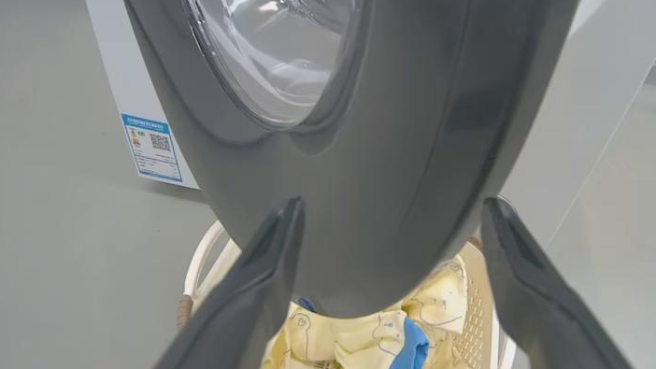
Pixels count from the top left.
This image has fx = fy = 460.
So which is further, pixel <128, 361> or pixel <121, 205>?
[A] pixel <128, 361> [B] pixel <121, 205>
Answer: B
Which one is closer to the lens, pixel <598, 12> or pixel <97, 335>, in this image?
[A] pixel <598, 12> [B] pixel <97, 335>
Answer: A
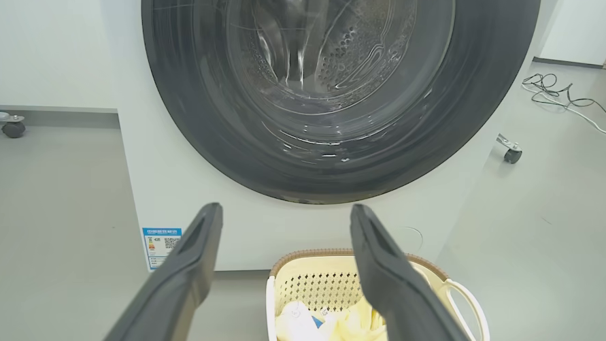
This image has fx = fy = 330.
So which is further, pixel <3, 58> or pixel <26, 218>?
[A] pixel <26, 218> [B] pixel <3, 58>
Answer: B
Which one is closer to the lens, pixel <551, 340> or pixel <417, 6>, in this image?
[A] pixel <417, 6> [B] pixel <551, 340>
Answer: A
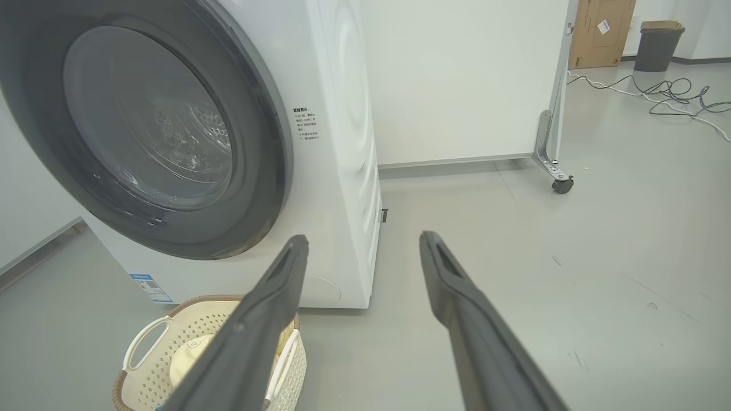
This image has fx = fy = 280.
So which is further, pixel <637, 185> or pixel <201, 181>?
[A] pixel <201, 181> [B] pixel <637, 185>
Answer: B
Which one is closer to the lens, pixel <410, 389> or pixel <595, 120>, in this image?
[A] pixel <410, 389> [B] pixel <595, 120>
Answer: A
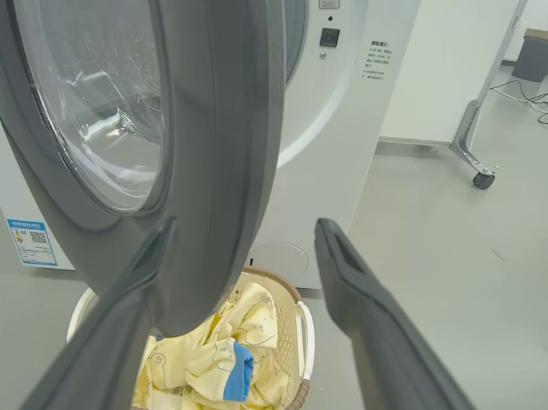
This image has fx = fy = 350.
So which is further, pixel <395, 286> or pixel <4, 350>?
[A] pixel <4, 350> [B] pixel <395, 286>
Answer: B
Which one is closer to the lens, pixel <480, 286> or pixel <452, 223>, in this image?
[A] pixel <480, 286> [B] pixel <452, 223>
Answer: A
